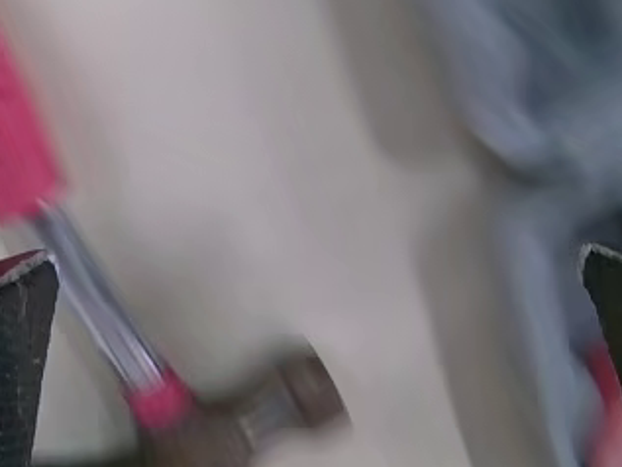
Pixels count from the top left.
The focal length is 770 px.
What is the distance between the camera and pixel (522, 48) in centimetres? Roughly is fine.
I'd say 15 cm.
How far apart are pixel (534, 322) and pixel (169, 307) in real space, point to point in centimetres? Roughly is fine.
~8 cm
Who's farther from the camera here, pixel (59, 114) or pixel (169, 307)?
It would be pixel (169, 307).
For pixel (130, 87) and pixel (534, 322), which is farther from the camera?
Looks like pixel (534, 322).
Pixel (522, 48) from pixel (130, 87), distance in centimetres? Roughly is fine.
Roughly 7 cm in a straight line.
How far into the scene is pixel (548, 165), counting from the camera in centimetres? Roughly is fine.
I'd estimate 15 cm.
